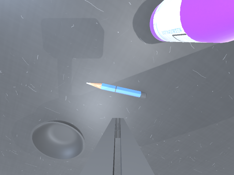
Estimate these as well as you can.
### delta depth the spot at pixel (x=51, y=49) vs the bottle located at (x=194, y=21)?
around 3.5 inches

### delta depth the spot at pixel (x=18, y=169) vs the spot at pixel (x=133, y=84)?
around 3.4 inches

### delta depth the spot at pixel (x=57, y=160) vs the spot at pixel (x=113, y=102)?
around 2.4 inches

